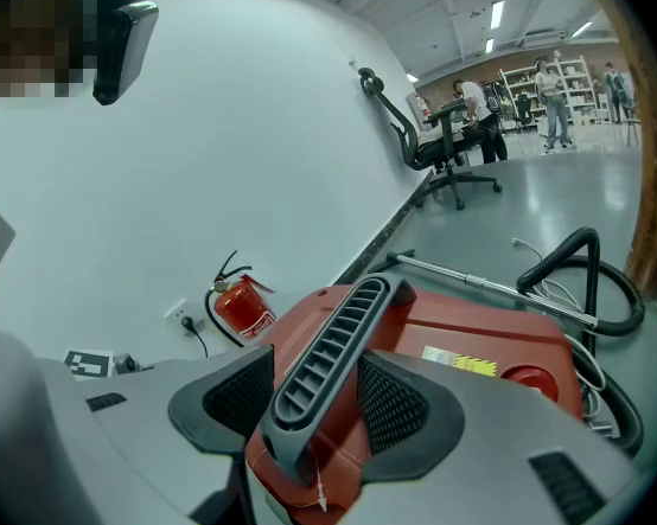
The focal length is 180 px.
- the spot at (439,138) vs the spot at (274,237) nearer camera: spot at (274,237)
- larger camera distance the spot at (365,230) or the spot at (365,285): spot at (365,230)
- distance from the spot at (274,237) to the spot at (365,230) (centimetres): 55
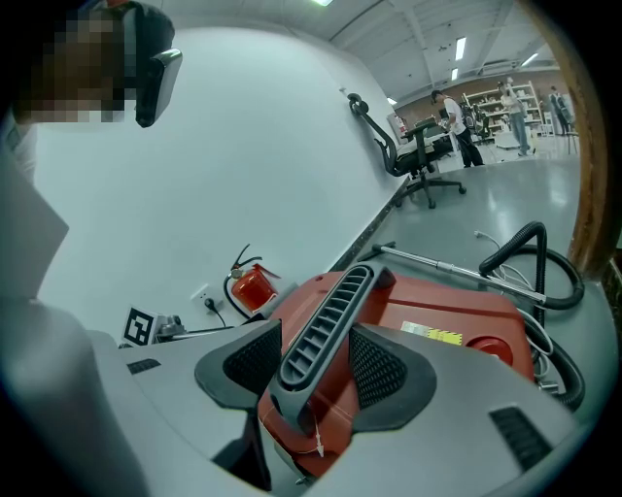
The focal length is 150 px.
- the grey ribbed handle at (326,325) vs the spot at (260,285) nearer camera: grey ribbed handle at (326,325)
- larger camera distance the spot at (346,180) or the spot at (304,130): spot at (346,180)
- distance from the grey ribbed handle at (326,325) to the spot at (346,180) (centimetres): 101
